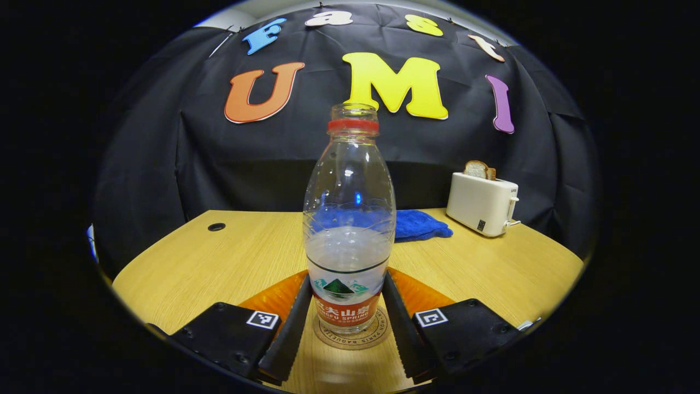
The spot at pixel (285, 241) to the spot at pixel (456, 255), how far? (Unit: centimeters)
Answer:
35.0 centimeters.
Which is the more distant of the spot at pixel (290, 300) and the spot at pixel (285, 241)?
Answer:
The spot at pixel (285, 241).
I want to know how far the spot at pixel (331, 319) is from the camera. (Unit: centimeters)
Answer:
11.4 centimeters.
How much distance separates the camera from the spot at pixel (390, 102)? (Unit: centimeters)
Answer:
43.1 centimeters.
